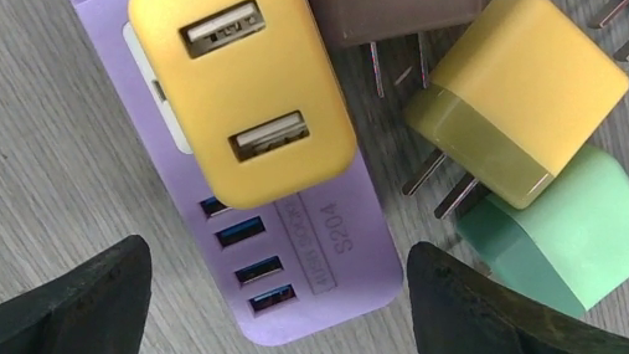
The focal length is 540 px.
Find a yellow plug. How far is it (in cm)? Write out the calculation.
Location: (221, 19)
Edge pixels: (170, 104), (320, 41)
Size in pixels = √((320 - 170)² + (104 - 41)²) = 163 px
Real size ≈ 2.5 cm
Depth = focal length · real size / size in pixels = 540 · 2.5 / 163 = 8.3 cm
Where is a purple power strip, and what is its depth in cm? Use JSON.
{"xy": [338, 280], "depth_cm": 14.6}
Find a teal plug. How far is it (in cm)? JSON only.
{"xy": [561, 249], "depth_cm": 15.1}
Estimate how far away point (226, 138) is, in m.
0.08
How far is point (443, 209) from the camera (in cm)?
15.8
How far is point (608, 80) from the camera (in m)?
0.14
